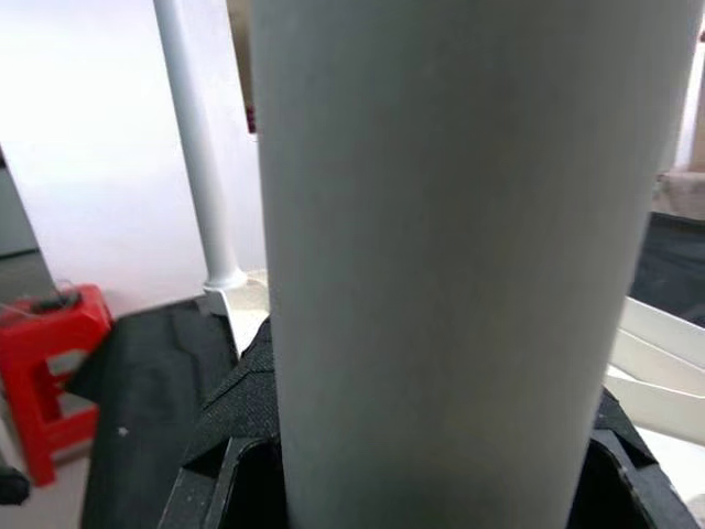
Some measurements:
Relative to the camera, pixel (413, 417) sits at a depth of 51 millimeters.
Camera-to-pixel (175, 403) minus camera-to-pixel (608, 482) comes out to 293 millimeters.
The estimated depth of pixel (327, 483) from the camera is 56 millimeters.
